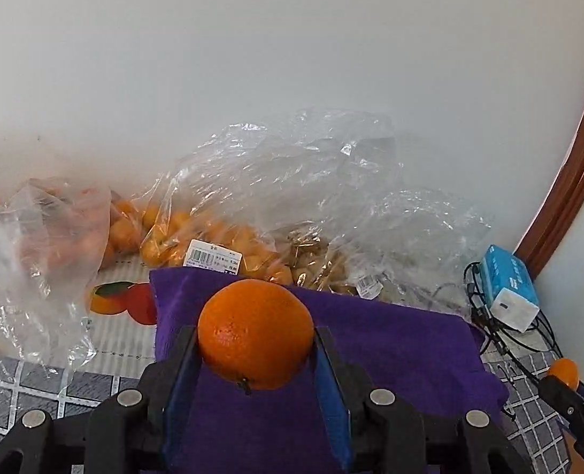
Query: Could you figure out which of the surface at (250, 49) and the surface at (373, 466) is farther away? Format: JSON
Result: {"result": "surface at (250, 49)"}
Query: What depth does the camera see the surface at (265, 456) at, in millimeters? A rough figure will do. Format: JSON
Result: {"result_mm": 209}
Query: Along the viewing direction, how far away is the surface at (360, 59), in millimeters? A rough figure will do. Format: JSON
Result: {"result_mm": 341}
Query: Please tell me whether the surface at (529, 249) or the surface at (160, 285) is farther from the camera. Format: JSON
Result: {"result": "surface at (529, 249)"}
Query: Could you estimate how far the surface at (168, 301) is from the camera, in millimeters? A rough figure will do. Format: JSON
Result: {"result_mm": 275}
